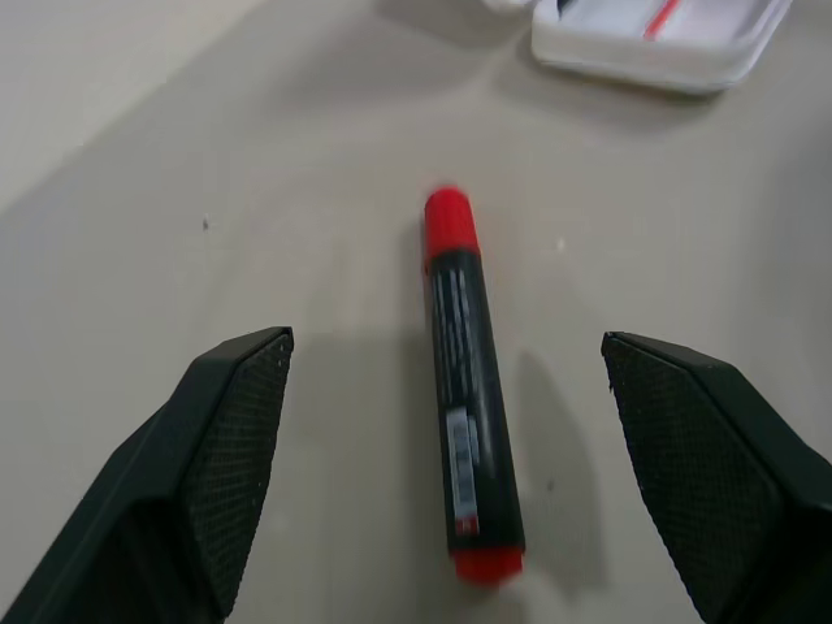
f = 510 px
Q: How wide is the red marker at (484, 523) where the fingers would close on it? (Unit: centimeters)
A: 1.6 cm
